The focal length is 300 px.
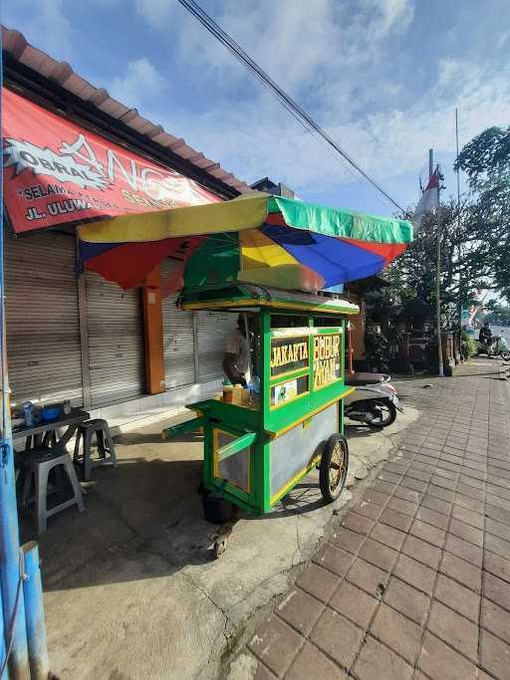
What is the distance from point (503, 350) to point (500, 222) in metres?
6.95

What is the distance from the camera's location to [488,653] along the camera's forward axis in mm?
1793

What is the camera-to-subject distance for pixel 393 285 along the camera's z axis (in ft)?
47.5

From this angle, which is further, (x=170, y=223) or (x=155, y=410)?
(x=155, y=410)

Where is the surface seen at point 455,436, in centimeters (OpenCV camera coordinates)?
(352, 169, 529)

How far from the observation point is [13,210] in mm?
2139

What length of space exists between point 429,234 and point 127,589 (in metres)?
17.3

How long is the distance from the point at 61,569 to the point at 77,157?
3.47m

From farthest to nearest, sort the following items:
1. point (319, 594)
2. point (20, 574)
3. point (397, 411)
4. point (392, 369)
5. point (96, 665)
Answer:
point (392, 369)
point (397, 411)
point (319, 594)
point (96, 665)
point (20, 574)

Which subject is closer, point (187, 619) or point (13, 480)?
point (13, 480)

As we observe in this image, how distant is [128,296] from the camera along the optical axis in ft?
17.9

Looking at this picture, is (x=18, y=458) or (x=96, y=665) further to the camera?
(x=18, y=458)

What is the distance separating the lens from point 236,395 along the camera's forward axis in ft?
9.16

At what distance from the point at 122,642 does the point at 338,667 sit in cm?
127

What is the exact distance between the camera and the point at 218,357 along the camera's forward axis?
759cm

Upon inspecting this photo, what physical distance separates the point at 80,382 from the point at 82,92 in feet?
13.0

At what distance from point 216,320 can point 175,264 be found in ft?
5.79

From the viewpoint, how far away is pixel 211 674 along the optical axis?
1.67 m

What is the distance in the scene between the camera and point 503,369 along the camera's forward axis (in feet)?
41.2

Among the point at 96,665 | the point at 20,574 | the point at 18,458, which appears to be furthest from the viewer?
the point at 18,458

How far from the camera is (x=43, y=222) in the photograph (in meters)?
2.18

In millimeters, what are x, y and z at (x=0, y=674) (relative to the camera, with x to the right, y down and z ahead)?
(-1114, 1465, 1320)

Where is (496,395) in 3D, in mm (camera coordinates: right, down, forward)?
(6632, 1532, 8281)
